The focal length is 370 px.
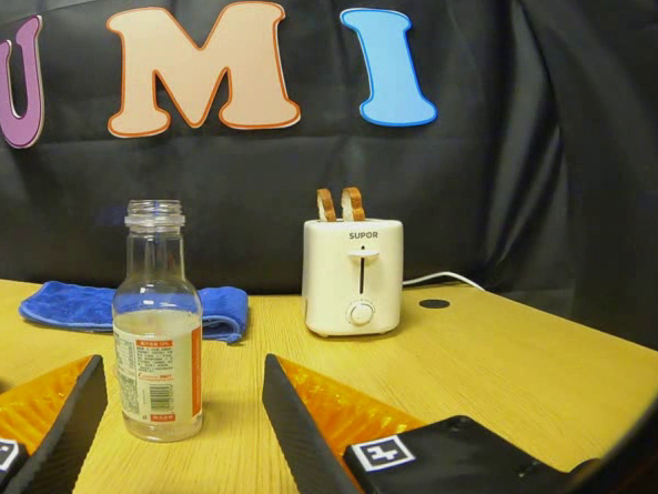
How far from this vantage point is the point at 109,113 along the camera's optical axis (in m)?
0.534

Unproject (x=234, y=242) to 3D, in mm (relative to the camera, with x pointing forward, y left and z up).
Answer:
(626, 171, 9)

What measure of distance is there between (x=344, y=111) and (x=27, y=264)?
30.26 inches

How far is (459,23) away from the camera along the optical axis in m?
0.633

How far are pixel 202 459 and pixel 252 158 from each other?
542 mm

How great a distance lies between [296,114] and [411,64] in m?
0.278

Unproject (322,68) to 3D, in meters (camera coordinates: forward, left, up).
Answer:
(0.599, -0.013, 0.378)

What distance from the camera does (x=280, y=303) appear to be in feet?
2.012

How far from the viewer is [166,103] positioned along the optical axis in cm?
55.5

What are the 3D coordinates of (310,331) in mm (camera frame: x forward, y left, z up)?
(475, 20, -130)

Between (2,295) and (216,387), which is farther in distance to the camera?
(2,295)

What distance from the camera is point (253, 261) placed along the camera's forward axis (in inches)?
25.23

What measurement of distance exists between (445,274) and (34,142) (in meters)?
0.912

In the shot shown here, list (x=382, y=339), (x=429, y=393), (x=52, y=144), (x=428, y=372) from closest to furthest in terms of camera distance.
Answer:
1. (x=429, y=393)
2. (x=428, y=372)
3. (x=382, y=339)
4. (x=52, y=144)

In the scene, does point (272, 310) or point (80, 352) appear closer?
point (80, 352)

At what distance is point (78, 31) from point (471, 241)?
991 mm

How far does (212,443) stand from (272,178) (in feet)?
1.656

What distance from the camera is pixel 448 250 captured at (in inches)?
27.23

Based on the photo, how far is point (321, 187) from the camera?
632 millimetres

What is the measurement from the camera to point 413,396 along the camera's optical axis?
293 mm

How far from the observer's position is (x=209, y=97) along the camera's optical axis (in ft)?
1.854

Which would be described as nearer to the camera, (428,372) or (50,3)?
(428,372)

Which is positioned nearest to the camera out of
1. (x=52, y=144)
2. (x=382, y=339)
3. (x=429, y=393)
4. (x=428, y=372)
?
(x=429, y=393)
